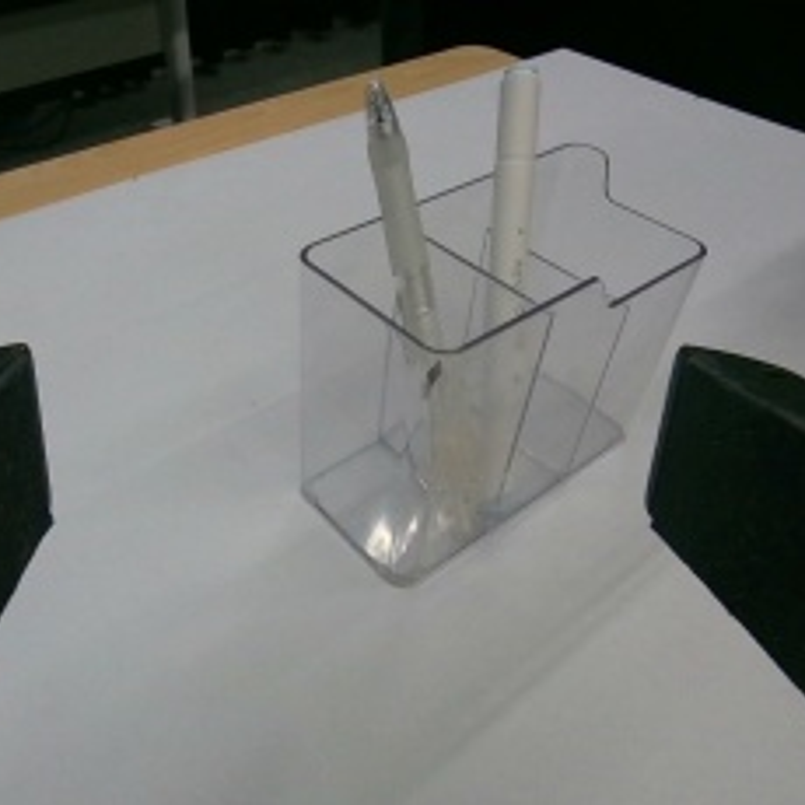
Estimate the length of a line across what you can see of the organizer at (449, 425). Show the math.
Real span ≈ 14.6 cm
Edge pixels: (303, 455), (645, 217)
Apparent span = √((645 - 303)² + (455 - 217)²) = 417 px
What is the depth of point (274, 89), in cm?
232.2
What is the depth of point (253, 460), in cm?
30.2
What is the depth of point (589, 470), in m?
0.297
